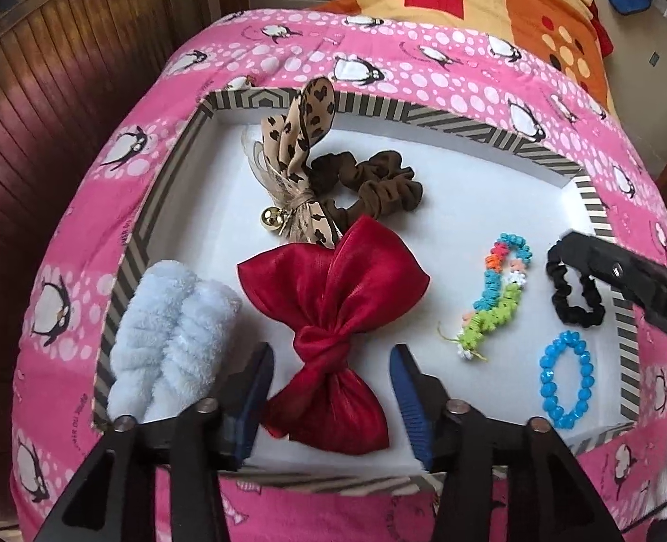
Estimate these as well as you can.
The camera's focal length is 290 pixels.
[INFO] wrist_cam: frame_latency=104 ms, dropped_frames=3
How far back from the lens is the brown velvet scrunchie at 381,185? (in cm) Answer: 15.7 centimetres
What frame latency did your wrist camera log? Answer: 104 ms
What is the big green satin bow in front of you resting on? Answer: The bow is red; it's in the tray.
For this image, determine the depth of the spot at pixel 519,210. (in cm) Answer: 19.2 centimetres
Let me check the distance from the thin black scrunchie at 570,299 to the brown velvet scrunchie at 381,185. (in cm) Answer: 16.6 centimetres
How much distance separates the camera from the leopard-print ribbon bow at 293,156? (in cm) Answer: 15.5 centimetres
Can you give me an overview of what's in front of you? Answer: I see a shallow white tray with a striped rim, holding hair accessories and beaded bands. It sits on a patterned fabric with penguins on it. My gripper's dark jaws reach in from the bottom of the view.
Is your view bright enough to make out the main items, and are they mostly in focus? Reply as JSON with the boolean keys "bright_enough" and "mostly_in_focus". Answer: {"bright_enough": true, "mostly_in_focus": true}
